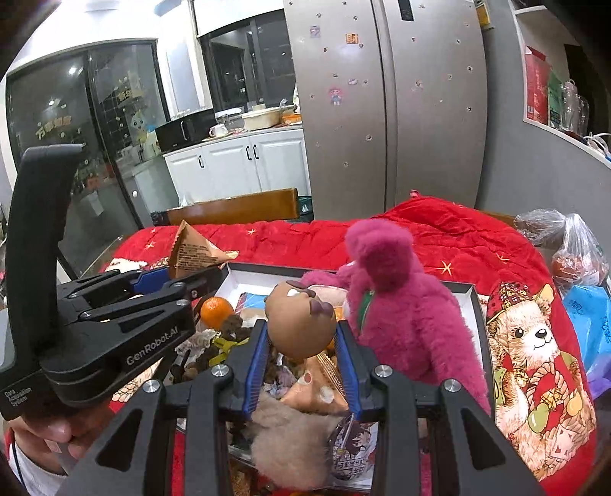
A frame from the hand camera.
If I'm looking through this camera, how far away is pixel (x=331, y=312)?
roughly 0.109 m

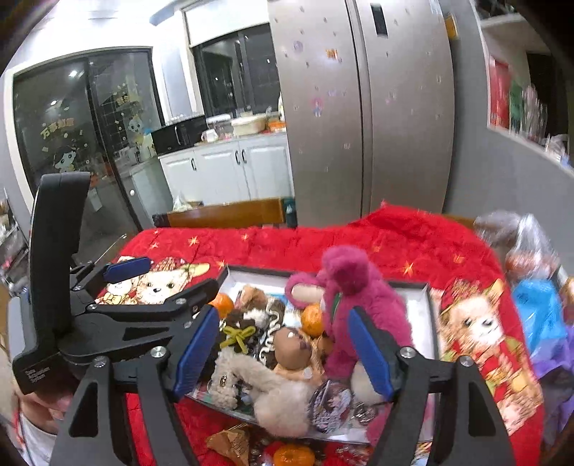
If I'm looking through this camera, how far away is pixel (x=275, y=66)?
roughly 1.462 m

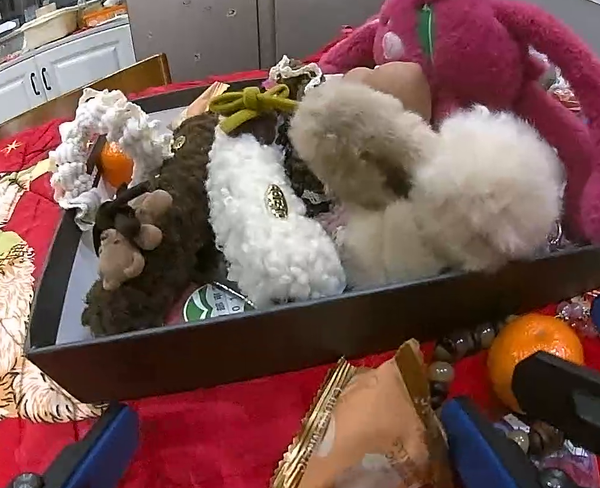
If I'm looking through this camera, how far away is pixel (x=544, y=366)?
roughly 0.078 m

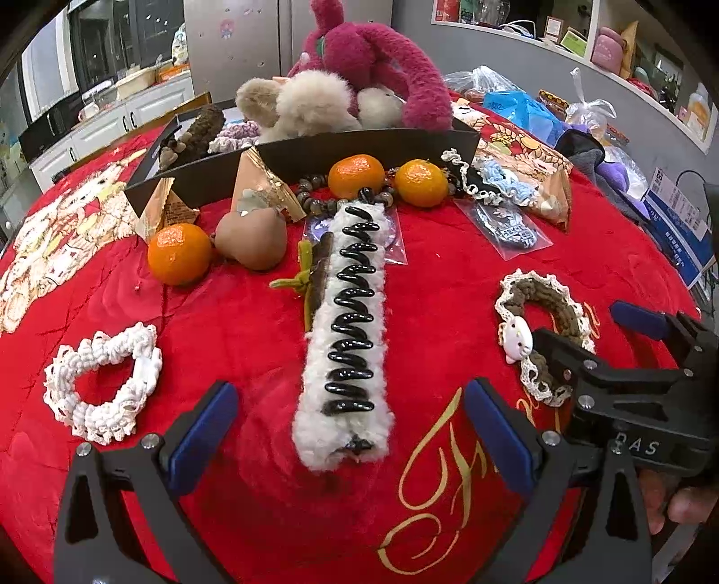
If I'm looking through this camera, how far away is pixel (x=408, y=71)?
roughly 0.173 m

